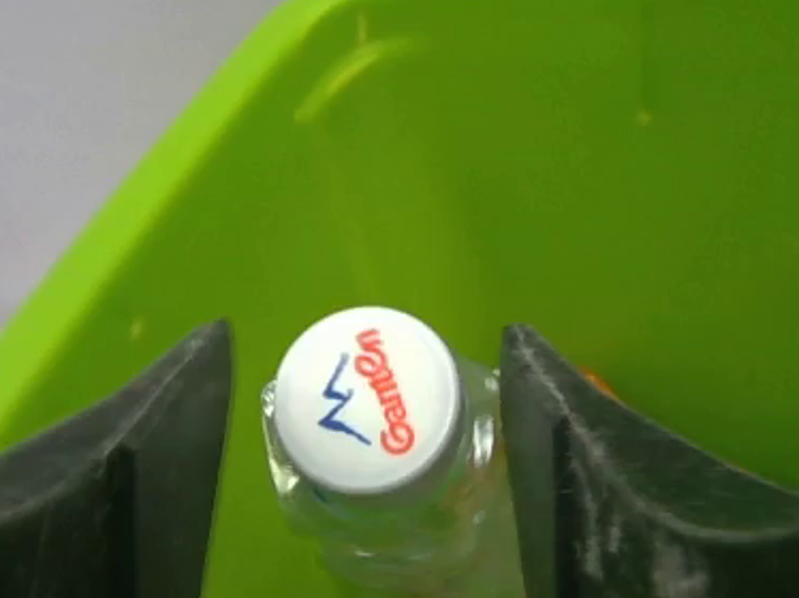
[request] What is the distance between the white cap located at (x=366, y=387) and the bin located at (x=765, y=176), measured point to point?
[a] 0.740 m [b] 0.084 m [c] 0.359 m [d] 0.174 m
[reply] [d]
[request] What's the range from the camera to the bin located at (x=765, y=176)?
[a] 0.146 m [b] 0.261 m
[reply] [b]
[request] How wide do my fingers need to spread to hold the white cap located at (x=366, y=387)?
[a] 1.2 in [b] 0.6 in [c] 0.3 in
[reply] [a]
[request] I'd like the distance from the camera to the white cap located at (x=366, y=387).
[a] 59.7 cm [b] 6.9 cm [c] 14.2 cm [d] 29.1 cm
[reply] [c]
